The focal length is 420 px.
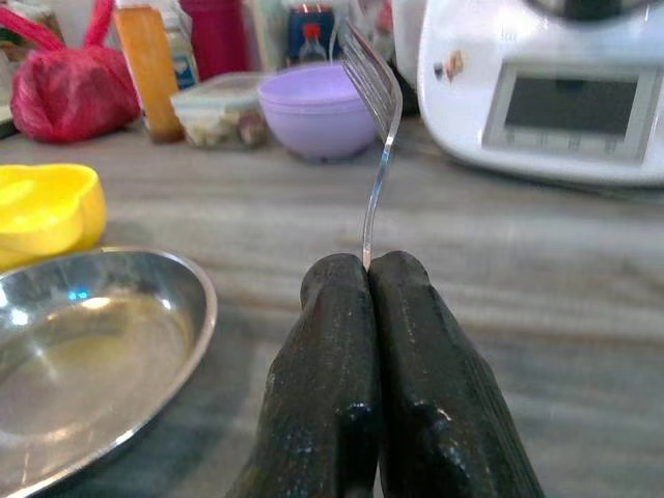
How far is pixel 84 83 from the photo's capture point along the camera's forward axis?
53.6cm

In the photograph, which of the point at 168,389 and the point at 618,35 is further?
the point at 618,35

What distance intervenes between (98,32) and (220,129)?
0.293 m

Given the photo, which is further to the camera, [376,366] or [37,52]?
[37,52]

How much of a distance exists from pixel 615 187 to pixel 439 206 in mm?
139

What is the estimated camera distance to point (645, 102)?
319 mm

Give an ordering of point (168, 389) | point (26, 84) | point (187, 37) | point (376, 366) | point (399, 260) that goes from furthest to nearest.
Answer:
point (187, 37) > point (26, 84) > point (168, 389) > point (399, 260) > point (376, 366)

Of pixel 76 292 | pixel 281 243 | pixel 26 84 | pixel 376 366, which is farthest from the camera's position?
pixel 26 84

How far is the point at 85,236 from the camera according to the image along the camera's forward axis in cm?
25.4

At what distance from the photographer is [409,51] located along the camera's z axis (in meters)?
0.546

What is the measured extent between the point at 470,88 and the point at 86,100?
1.549ft

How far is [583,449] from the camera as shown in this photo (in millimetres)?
164

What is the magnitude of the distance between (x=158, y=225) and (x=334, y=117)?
7.18 inches

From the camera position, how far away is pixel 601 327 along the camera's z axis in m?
0.220

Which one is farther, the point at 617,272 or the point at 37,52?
the point at 37,52

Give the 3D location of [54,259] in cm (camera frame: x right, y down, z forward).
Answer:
(-16.2, 1.0, 24.4)

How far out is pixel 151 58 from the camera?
484mm

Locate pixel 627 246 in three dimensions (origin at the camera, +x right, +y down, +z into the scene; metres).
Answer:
(0.198, 0.002, 0.280)

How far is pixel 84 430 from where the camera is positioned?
18.2cm

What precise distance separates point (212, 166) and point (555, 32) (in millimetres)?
349

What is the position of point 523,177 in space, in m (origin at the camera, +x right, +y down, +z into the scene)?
(0.169, -0.057, 0.370)

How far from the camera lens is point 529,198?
34.5cm

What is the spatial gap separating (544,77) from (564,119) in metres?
0.043
